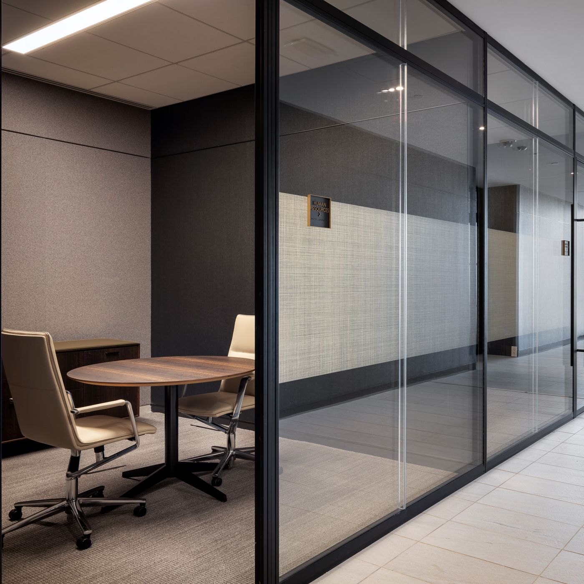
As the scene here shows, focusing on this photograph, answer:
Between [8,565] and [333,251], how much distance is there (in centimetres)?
210

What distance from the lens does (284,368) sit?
96.5 inches

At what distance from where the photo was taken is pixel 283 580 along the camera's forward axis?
242cm

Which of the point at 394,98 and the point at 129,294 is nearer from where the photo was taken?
the point at 394,98

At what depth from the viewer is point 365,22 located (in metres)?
2.86

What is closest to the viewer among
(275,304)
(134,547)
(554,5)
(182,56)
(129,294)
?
(275,304)

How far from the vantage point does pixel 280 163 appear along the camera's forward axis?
7.93 feet

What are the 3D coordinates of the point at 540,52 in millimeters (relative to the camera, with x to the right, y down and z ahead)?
(1884, -1814, 4445)

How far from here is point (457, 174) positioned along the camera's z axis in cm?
371

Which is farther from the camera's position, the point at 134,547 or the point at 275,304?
the point at 134,547

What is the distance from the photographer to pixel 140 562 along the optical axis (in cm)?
275

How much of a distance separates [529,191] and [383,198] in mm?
2362

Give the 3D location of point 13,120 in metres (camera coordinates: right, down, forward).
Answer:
(-2.36, -1.46, 4.97)

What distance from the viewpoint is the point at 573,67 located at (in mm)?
4758

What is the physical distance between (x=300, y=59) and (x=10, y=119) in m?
3.47

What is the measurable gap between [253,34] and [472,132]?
1676mm

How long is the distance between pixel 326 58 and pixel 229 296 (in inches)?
124

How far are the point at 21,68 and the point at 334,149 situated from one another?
350 centimetres

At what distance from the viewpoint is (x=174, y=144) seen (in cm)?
590

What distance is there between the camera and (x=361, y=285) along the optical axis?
288cm

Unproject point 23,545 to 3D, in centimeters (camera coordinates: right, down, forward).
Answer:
(-134, 127, 293)

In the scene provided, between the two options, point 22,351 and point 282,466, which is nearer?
point 282,466

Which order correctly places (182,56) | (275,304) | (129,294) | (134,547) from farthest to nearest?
(129,294) → (182,56) → (134,547) → (275,304)
